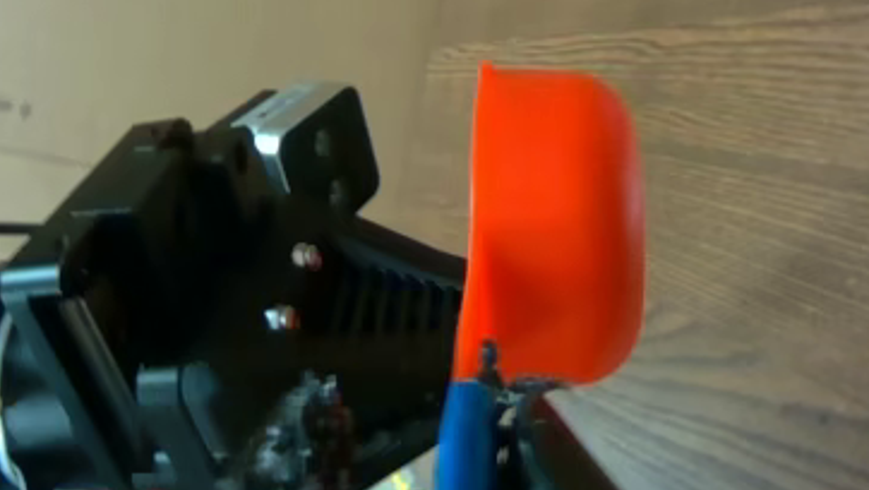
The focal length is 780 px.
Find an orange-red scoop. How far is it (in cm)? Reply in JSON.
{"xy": [553, 270], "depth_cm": 13.9}
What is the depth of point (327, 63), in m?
0.93
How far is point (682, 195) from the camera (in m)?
0.43
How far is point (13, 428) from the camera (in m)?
0.16
